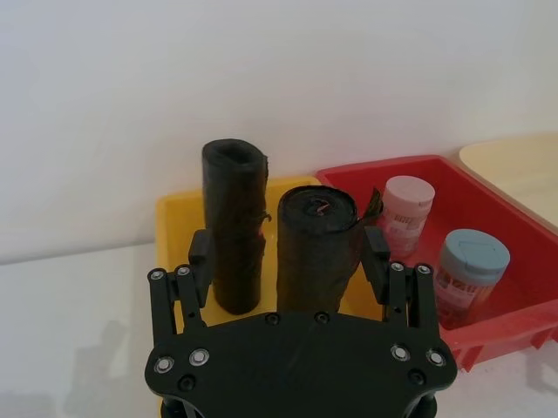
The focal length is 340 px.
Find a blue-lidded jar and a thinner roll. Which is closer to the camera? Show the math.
Blue-lidded jar: at (473, 257), depth ~ 28.9 cm
Thinner roll: at (235, 165), depth ~ 24.7 cm
Depths: 24.7 < 28.9
Closer: thinner roll
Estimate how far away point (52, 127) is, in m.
0.31
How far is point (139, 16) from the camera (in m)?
0.28
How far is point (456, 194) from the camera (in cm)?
44.9
